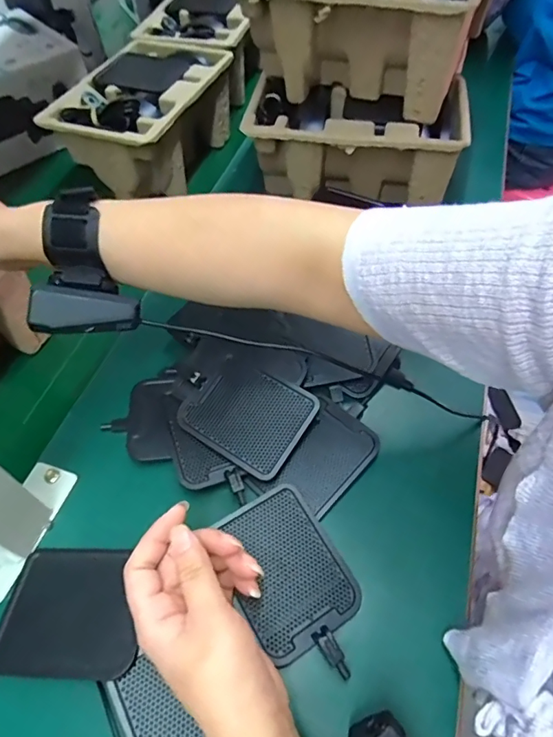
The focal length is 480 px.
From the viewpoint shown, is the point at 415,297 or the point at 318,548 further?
the point at 318,548

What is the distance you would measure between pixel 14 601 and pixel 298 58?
52.3 centimetres

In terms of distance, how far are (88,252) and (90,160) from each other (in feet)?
0.973

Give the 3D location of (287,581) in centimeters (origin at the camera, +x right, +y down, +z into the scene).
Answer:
(0.7, 14.6, 33.2)

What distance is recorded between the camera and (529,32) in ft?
2.504

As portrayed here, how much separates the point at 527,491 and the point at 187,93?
540mm

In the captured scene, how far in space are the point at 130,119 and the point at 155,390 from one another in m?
0.302

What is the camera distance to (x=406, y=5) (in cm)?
39.3

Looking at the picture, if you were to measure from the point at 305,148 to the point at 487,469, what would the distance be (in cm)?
62.2

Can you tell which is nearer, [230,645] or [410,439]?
[230,645]

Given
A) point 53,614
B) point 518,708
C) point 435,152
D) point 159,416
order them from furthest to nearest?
point 435,152, point 159,416, point 53,614, point 518,708

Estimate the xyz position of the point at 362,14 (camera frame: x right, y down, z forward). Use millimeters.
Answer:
(75, -310, 422)

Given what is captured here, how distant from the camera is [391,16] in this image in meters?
0.411

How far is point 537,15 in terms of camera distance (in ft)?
2.376

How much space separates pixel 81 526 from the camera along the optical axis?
41.9 cm

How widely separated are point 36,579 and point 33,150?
57.9 centimetres

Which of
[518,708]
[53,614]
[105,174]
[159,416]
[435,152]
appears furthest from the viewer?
[105,174]

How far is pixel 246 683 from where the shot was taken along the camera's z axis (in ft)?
0.790

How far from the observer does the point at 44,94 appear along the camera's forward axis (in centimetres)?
62.9

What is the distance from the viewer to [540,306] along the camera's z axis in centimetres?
21.9

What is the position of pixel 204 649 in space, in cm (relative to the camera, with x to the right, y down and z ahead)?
(-3.6, 14.1, 24.3)

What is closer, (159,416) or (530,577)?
(530,577)

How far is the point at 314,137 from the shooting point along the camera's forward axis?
481mm
